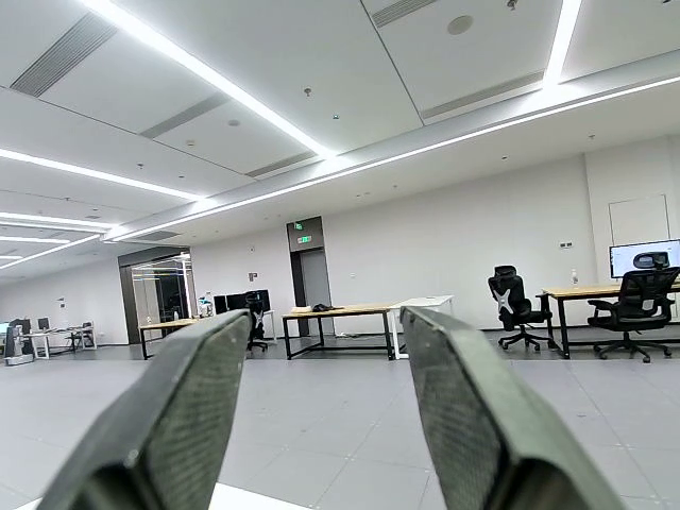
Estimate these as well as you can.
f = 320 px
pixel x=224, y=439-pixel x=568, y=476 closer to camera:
Pixel x=568, y=476.
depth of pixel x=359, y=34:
1.95 m.
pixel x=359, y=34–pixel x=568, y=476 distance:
2.45 m.
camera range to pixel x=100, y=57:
1.86 m.
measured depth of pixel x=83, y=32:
1.68 m.
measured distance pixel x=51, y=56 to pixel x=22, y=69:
0.22 m.
